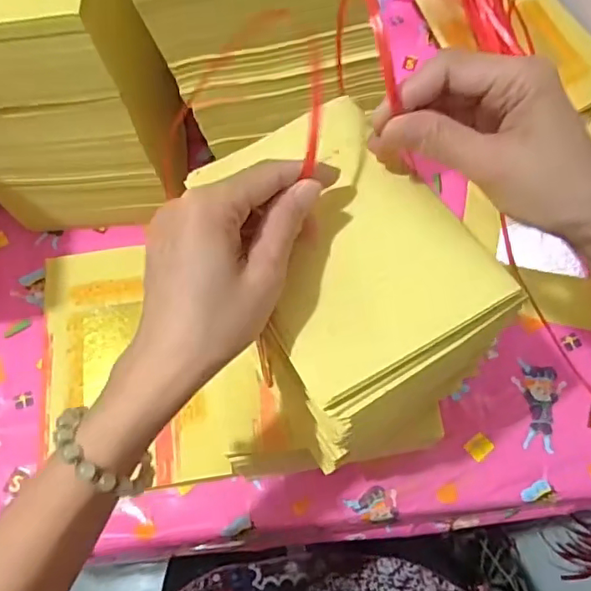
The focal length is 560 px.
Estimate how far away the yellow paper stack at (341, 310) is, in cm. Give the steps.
Opposite edges: (336, 97), (334, 469)
Real size ≈ 20.9 cm
Apparent size = √((336 - 334)² + (469 - 97)²) = 372 px
Depth = focal length · real size / apparent size = 560 · 20.9 / 372 = 31.5 cm
